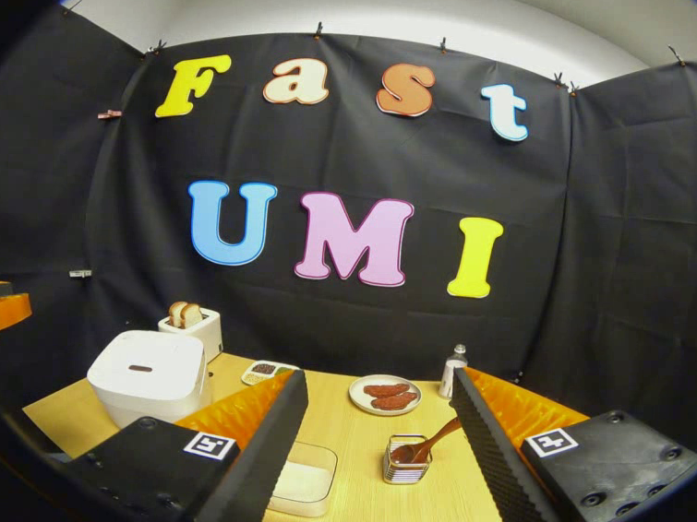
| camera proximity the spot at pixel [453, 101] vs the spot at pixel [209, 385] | spot at pixel [209, 385] |
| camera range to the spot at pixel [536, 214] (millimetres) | 933 |
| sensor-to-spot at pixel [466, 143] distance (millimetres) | 923 |
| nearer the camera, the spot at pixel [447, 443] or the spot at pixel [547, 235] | spot at pixel [447, 443] |
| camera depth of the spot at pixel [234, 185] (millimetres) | 921 |
